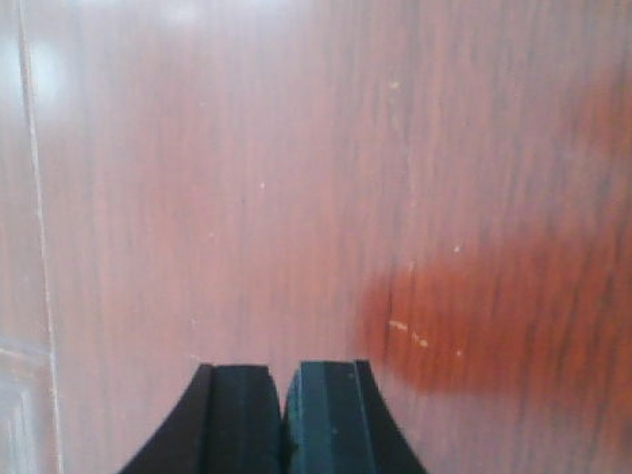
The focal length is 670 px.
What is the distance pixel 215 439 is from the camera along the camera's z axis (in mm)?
91

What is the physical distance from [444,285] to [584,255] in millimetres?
30

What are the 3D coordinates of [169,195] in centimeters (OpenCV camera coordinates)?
(-4.0, -1.1, 17.9)

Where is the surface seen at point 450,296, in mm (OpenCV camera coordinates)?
(30, 13, 152)

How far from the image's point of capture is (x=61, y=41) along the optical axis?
20.2 cm

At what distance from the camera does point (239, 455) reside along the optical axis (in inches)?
3.46

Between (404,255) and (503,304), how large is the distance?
0.03m

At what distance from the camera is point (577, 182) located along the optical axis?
0.14 meters

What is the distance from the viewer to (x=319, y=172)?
0.532 feet

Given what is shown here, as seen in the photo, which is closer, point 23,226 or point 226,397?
point 226,397

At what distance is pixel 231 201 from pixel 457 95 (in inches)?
2.34

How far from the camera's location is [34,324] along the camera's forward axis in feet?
0.67

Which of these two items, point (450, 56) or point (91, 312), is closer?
point (450, 56)

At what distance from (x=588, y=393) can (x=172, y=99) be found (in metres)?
0.12

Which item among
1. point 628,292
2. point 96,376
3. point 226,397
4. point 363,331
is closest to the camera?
point 226,397

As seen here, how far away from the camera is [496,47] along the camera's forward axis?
0.481 ft

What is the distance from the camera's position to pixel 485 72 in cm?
15.0

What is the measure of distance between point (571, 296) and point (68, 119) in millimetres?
159

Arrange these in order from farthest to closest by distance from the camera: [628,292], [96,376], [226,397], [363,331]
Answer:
[96,376] > [363,331] > [628,292] > [226,397]

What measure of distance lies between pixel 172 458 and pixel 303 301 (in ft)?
0.28

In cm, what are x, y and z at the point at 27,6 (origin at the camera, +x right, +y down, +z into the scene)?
(-8.0, -6.4, 18.3)

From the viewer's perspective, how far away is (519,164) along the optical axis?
0.15m

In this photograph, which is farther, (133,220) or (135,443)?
(135,443)
